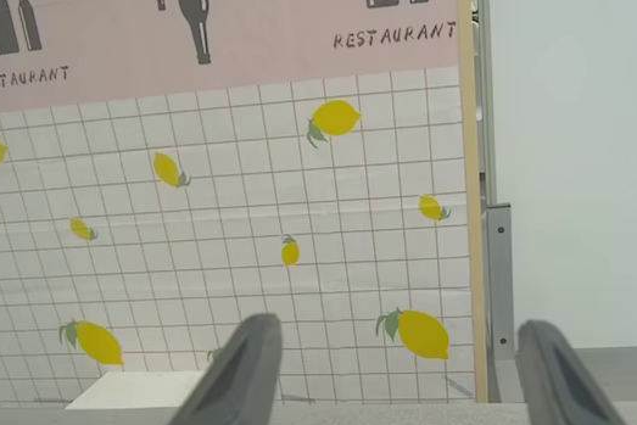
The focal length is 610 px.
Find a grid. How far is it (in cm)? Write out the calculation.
Pixel: (180, 270)
Edges: (113, 101), (136, 368)
Size in the image = sqrt((136 - 113)**2 + (368 - 101)**2) = 268 px
Real size ~ 46.9 cm
Distance = focal length * real size / size in the image = 610 * 46.9 / 268 = 106.8 cm
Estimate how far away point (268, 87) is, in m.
0.901
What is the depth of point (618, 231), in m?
1.054
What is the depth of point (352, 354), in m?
1.028
